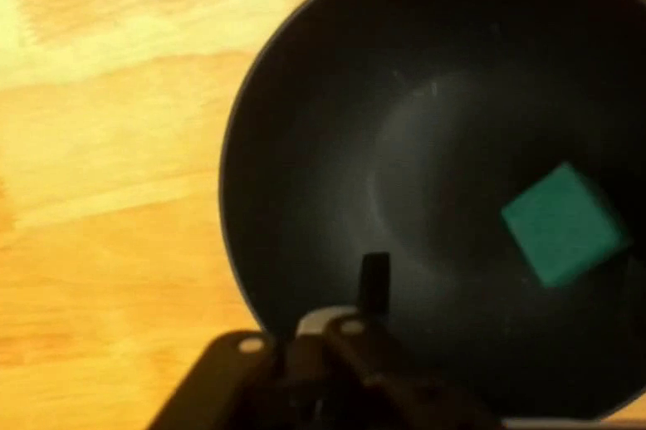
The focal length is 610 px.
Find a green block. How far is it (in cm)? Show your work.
Location: (565, 227)
Endpoints: (537, 182), (590, 268)
Apparent size = sqrt((590 - 537)^2 + (268 - 182)^2) = 101 px
Physical size: about 3.8 cm
Distance from the camera = focal length * physical size / apparent size = 610 * 3.8 / 101 = 23.0 cm
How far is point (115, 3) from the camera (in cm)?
27.9
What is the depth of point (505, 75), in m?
0.243
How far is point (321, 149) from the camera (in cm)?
24.9
